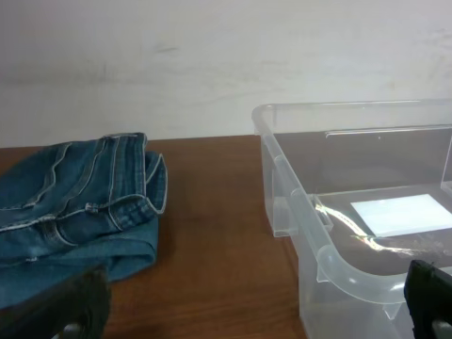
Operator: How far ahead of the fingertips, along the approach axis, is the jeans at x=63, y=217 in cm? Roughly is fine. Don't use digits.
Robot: Seventeen centimetres
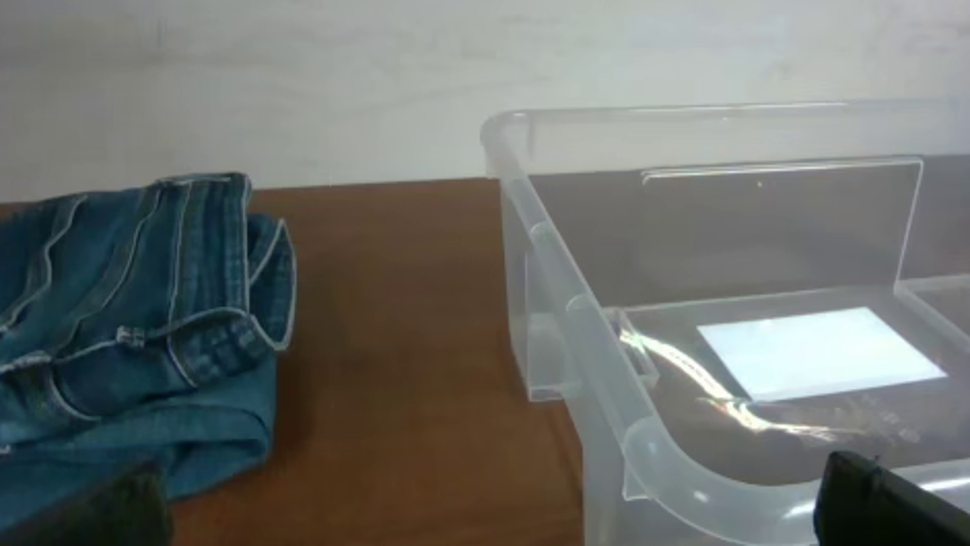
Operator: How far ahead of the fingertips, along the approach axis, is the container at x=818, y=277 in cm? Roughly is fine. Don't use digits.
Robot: Thirty-three centimetres
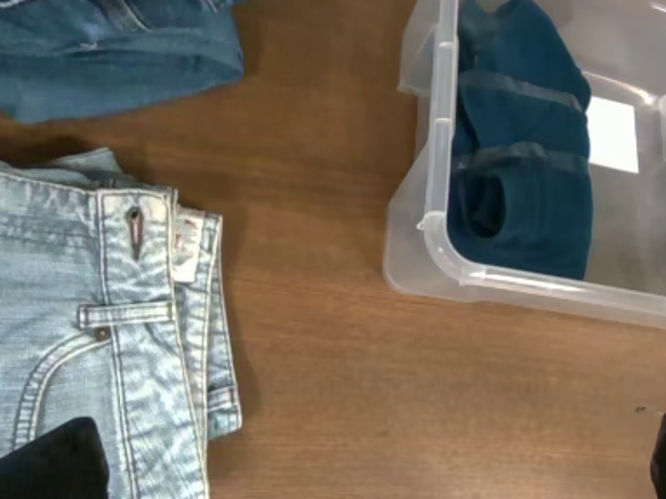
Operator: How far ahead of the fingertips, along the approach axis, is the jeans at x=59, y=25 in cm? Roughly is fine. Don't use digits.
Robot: Twenty-nine centimetres
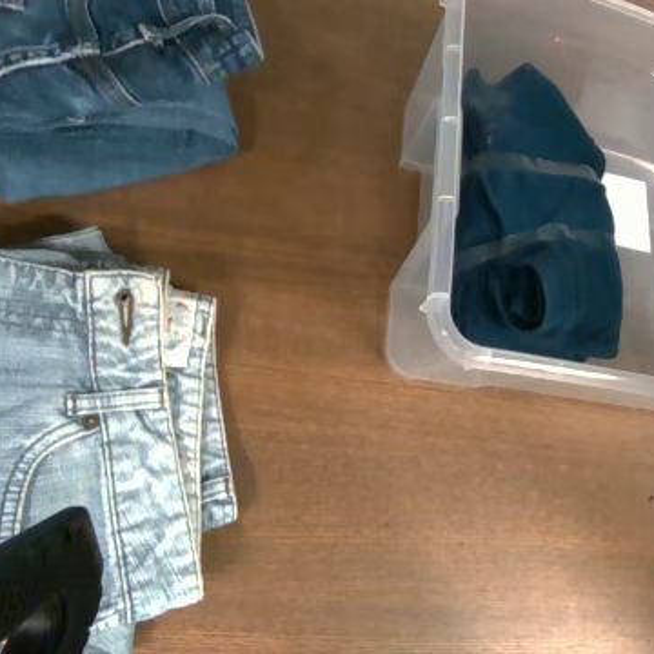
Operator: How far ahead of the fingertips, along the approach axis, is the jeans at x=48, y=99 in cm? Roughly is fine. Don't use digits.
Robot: Twenty-nine centimetres
